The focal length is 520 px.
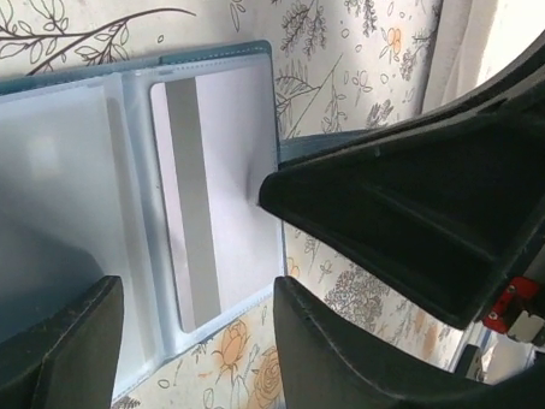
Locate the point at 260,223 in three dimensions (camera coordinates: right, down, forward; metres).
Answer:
(-0.006, 0.008, 0.208)

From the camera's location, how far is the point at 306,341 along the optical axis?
10.0cm

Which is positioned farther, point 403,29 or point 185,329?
point 403,29

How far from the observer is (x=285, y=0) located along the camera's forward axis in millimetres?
212

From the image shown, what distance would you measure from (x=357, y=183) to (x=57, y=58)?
0.101 m

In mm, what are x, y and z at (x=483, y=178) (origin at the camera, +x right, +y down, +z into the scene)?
(62, -8, 163)

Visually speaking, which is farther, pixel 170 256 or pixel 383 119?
pixel 383 119

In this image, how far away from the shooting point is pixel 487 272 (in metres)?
0.165

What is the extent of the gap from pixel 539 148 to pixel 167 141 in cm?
10.8

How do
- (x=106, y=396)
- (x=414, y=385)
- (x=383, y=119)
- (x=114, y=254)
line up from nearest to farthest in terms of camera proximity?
(x=414, y=385), (x=106, y=396), (x=114, y=254), (x=383, y=119)

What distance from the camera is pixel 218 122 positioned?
0.180 metres

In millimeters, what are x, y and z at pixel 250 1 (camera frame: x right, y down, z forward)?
(-9, -76, 195)

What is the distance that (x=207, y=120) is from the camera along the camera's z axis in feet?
0.575

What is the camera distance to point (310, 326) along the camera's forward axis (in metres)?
0.102

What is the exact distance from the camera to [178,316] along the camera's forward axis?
0.584 feet

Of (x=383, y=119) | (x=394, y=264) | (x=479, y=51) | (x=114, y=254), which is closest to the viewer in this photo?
(x=114, y=254)

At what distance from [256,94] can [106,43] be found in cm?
6.4

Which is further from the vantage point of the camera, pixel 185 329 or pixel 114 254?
pixel 185 329

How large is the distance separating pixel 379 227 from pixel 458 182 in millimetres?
28

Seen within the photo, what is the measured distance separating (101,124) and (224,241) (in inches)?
2.72

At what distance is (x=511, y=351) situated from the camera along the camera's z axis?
658mm

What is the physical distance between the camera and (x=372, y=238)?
17.9cm

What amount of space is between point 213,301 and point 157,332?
0.028 m
